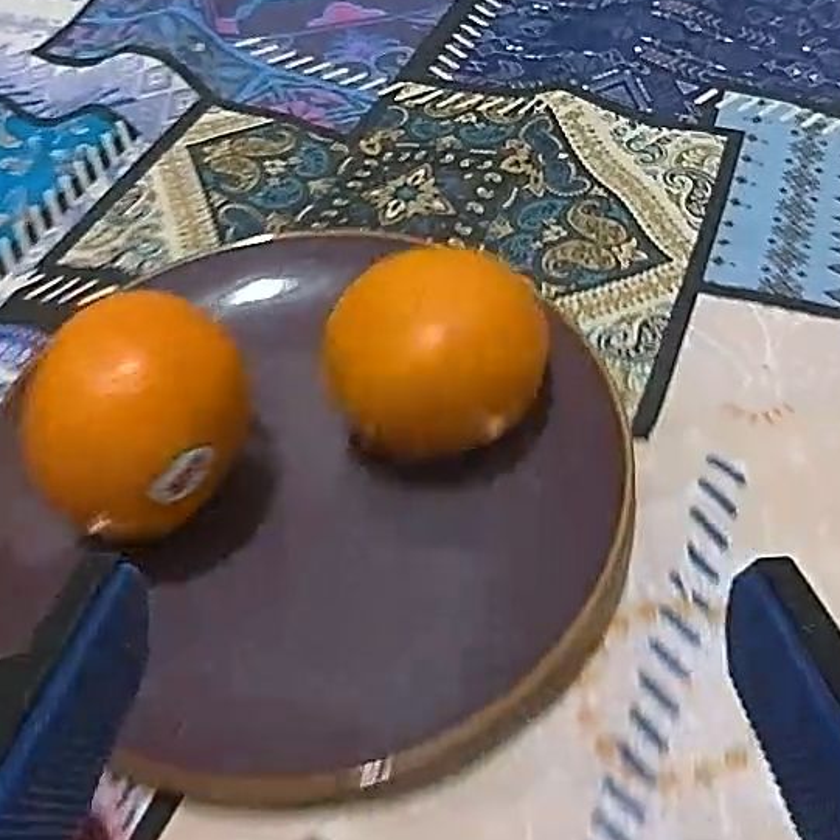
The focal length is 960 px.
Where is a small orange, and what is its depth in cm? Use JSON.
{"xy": [135, 409], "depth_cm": 23.0}
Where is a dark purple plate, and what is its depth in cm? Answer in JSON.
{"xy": [351, 620], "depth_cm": 24.7}
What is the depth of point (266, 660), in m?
0.239
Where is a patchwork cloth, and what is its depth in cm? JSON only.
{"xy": [766, 121], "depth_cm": 41.1}
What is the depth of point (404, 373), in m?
0.251
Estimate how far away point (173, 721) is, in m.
0.223
